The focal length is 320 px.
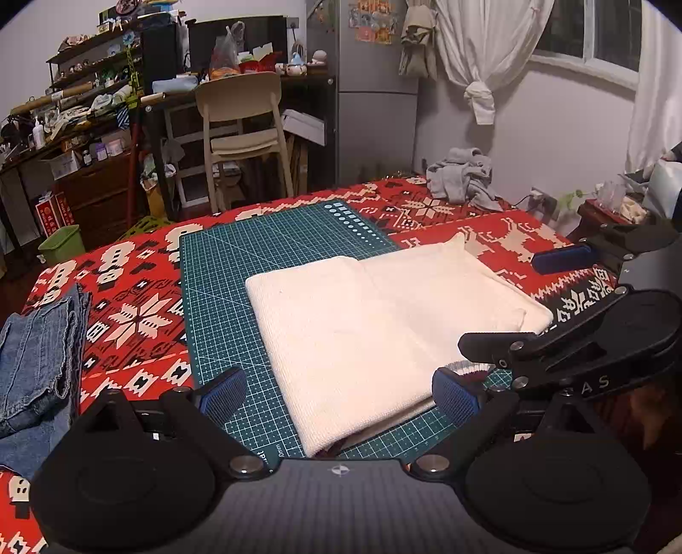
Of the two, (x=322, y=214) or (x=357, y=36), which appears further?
(x=357, y=36)

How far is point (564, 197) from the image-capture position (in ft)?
3.341

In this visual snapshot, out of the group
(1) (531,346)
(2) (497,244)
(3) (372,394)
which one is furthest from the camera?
(2) (497,244)

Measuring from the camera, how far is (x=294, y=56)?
1.320 metres

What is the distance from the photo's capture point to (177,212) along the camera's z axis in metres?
1.622

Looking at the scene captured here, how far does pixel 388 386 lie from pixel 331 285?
129mm

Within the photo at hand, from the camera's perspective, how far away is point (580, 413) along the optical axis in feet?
0.225

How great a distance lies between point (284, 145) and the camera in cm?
118.9

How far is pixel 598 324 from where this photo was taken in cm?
10.8

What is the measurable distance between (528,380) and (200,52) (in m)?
2.032

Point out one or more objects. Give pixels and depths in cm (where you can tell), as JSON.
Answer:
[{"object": "crumpled grey garment", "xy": [463, 177], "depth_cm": 55.3}, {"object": "folded cream sweater", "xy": [367, 324], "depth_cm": 29.7}, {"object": "green gridded cutting mat", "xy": [239, 273]}]

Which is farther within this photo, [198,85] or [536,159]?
[536,159]

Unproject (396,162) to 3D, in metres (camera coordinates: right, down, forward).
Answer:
(0.333, -0.817, 1.774)

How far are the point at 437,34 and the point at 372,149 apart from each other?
791 mm

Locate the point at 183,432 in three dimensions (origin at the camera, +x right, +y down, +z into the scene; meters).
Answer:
(-0.041, 0.035, 0.069)

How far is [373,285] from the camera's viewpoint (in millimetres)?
338

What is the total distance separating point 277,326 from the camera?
28.8 cm

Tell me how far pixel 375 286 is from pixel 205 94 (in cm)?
112.0
